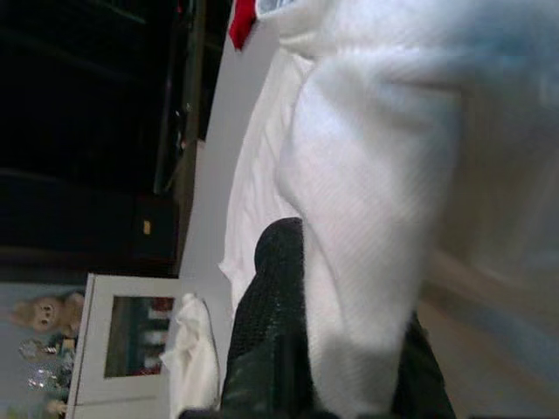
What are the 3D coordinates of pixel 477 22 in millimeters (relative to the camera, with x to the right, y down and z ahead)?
(38, -36, 68)

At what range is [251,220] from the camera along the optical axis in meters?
0.48

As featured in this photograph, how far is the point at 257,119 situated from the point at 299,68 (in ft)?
0.40

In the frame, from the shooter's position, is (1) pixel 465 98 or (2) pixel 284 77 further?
(2) pixel 284 77

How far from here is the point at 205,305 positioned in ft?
2.05

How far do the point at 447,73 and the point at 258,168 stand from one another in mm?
436

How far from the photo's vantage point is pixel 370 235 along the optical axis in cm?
6.7

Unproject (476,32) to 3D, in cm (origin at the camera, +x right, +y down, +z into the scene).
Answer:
(3.8, -3.4, 6.7)

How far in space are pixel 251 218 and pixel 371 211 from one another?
16.55 inches

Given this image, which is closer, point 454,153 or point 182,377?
point 454,153

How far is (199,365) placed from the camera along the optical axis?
54.0cm

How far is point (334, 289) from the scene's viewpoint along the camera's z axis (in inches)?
2.56

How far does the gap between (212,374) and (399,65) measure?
0.54 meters

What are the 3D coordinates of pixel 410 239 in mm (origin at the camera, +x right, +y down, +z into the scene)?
(25, 6, 67)

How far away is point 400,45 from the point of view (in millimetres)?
65

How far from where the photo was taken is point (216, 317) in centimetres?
57.0

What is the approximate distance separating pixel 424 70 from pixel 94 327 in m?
1.28

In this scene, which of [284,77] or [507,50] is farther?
[284,77]

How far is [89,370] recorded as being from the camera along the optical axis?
3.489 feet

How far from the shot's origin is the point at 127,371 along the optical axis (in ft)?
3.72
